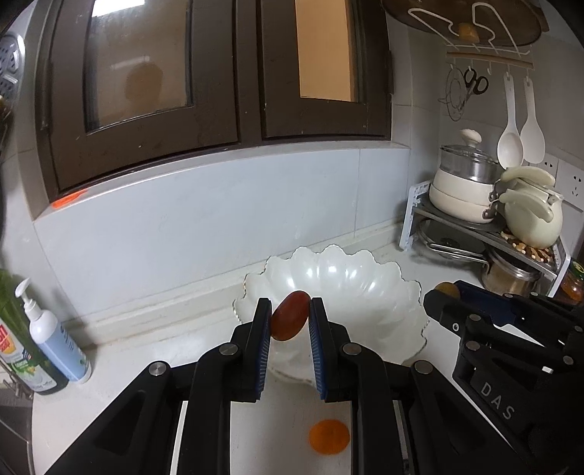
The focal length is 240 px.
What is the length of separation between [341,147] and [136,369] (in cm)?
53.3

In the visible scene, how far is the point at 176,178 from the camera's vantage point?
0.296m

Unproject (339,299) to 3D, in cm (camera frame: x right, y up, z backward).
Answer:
(8.6, -11.1, -40.7)

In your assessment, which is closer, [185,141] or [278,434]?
[278,434]

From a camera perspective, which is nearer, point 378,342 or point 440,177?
point 378,342

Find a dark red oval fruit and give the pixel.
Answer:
[289,316]

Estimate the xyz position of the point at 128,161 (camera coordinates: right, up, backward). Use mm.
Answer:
(-262, 125, -300)

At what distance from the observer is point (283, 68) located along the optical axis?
35.7cm

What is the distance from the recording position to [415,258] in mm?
526

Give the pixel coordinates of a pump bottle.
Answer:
(54, 333)

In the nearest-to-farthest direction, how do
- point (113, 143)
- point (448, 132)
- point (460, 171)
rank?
point (113, 143) < point (460, 171) < point (448, 132)

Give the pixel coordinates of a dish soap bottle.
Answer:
(8, 329)

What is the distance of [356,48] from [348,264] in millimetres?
508

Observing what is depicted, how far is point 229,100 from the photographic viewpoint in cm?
34.3

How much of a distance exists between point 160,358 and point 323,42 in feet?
2.213

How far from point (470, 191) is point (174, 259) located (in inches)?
22.08

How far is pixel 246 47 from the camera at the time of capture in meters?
0.309

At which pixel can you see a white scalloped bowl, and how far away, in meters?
(345, 275), 0.426 meters

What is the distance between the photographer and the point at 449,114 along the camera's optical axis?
1.497 ft

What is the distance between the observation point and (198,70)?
294mm

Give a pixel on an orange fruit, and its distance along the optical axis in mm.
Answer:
(329, 436), 179 mm

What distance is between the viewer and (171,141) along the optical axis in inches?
12.79
